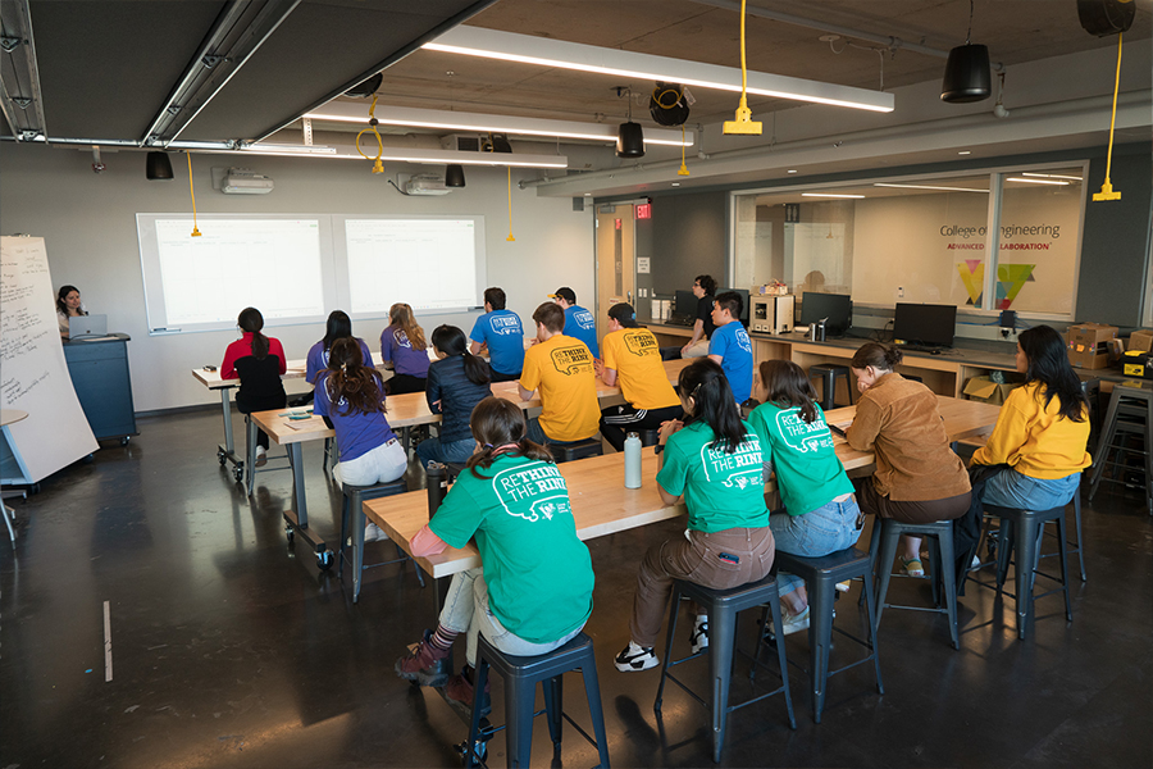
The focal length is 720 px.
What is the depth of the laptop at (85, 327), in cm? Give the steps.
Opposite edges: (69, 327), (107, 324)
Physical size ≈ 34.5 cm
Size in pixels = √((107 − 69)² + (327 − 324)²) = 38 px
Distance = focal length × physical size ÷ size in pixels = 720 × 34.5 ÷ 38 = 653.7 cm
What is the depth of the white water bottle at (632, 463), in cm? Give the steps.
Opposite edges: (632, 431), (633, 488)
Physical size ≈ 22.8 cm
Size in pixels = √((633 − 632)² + (488 − 431)²) = 57 px
Distance = focal length × physical size ÷ size in pixels = 720 × 22.8 ÷ 57 = 288.0 cm
